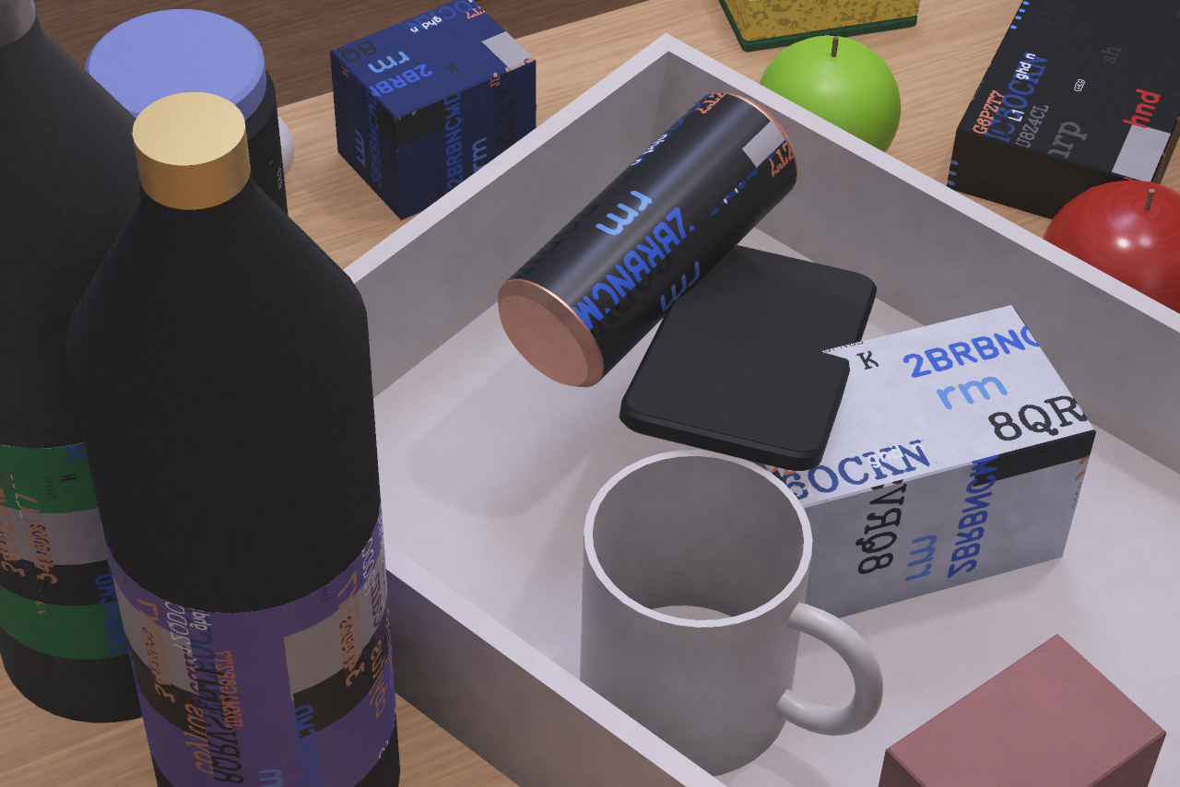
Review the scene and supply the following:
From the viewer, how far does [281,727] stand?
0.752 meters

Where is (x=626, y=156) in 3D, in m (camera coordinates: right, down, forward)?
(0.016, -0.106, 1.037)

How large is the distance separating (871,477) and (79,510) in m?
0.284

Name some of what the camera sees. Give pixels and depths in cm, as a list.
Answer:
- mug [709, 568]: 87.7 cm
- box [941, 463]: 85.2 cm

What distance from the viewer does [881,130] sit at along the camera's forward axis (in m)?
1.041

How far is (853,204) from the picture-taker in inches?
39.13

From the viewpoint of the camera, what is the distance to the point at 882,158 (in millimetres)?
974

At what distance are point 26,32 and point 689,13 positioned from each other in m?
0.538

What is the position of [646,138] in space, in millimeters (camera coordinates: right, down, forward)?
(26, -115, 1044)

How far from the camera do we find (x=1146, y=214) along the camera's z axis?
37.63 inches

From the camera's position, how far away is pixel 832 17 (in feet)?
3.723

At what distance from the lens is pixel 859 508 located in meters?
0.849

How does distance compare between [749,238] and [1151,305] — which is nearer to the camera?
[1151,305]

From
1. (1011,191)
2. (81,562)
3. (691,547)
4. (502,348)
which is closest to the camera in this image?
(81,562)

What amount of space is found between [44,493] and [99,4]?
6.433 ft

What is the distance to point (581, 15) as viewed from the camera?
2633 mm

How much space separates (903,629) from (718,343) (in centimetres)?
13.3

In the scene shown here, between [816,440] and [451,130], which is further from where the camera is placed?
[451,130]
